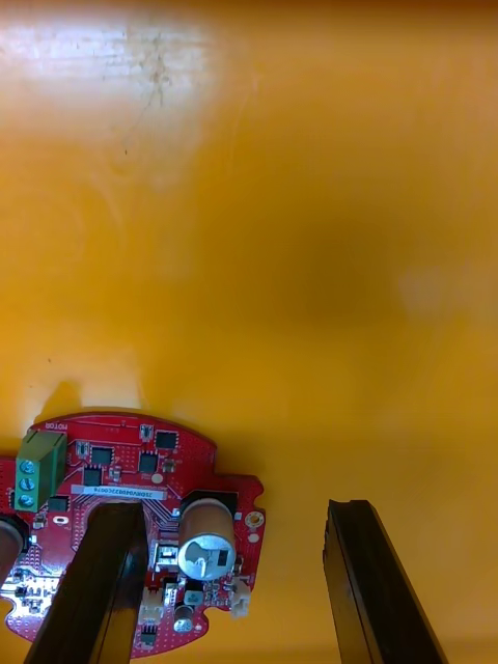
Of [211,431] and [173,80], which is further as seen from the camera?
[211,431]

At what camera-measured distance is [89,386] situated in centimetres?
11.3

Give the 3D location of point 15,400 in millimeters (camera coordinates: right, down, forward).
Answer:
(-63, 22, 113)

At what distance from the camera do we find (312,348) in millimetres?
111

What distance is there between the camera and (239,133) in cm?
8.9

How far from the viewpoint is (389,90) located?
3.46 inches

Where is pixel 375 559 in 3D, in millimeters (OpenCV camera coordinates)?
(28, 49, 83)

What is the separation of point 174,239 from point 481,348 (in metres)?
0.090

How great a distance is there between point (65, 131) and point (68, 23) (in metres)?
0.020

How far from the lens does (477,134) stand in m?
0.092

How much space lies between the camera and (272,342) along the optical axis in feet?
0.361

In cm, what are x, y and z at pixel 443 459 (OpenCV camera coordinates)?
(6.6, 4.4, 13.0)

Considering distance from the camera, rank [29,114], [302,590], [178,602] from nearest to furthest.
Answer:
[29,114] < [178,602] < [302,590]

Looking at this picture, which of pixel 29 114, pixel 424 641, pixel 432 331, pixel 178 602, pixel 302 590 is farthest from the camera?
pixel 302 590

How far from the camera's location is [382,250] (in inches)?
4.00

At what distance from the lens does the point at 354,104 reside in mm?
88

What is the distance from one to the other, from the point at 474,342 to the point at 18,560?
150 millimetres

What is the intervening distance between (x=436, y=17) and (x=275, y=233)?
0.179 feet

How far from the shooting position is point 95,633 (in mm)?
68

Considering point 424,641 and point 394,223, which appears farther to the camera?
point 394,223

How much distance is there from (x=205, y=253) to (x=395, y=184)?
4.8 centimetres

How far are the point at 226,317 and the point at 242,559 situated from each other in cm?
8.1

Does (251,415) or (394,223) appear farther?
(251,415)
